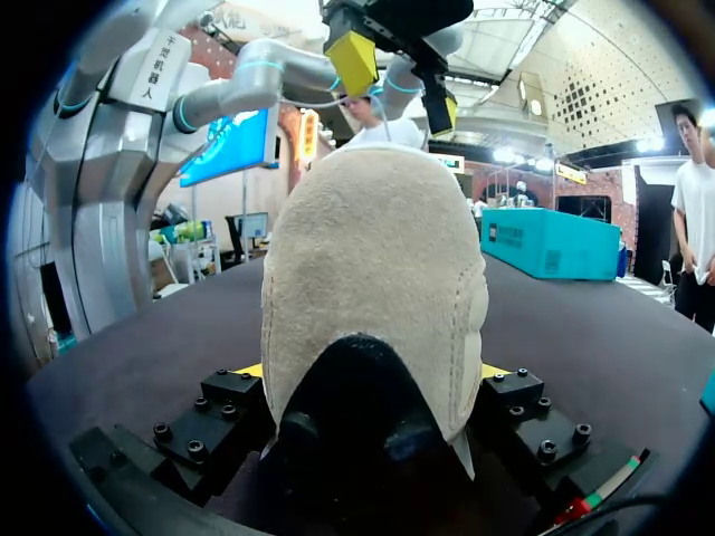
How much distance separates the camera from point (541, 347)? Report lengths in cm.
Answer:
Estimated at 16.9 cm.
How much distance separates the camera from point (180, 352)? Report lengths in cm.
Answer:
Estimated at 14.8 cm.
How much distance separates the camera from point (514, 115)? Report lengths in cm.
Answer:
Estimated at 417.1 cm.
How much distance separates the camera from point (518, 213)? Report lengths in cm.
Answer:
Estimated at 45.7 cm.
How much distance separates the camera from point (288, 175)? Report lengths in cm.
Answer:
Estimated at 436.8 cm.
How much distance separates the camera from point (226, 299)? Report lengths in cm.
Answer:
Estimated at 27.5 cm.
